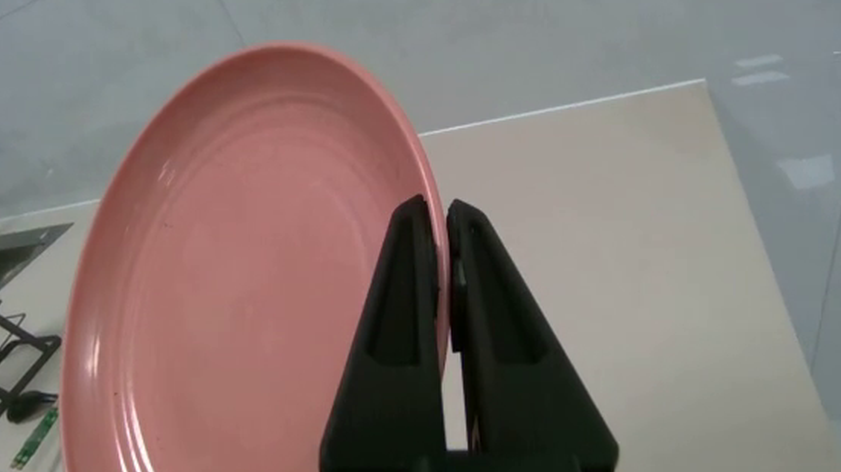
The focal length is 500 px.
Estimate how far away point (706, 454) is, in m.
0.31
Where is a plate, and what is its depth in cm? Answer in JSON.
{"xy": [273, 166], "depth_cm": 16.4}
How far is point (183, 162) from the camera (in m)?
0.18
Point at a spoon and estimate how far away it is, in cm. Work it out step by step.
Position in the image: (32, 401)
Endpoints: (8, 417), (45, 392)
Apparent size = √((45 − 8)² + (417 − 392)²) = 45 px
True size ≈ 5.4 cm
Depth = focal length × true size ÷ apparent size = 500 × 5.4 ÷ 45 = 60.0 cm
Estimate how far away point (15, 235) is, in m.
1.17
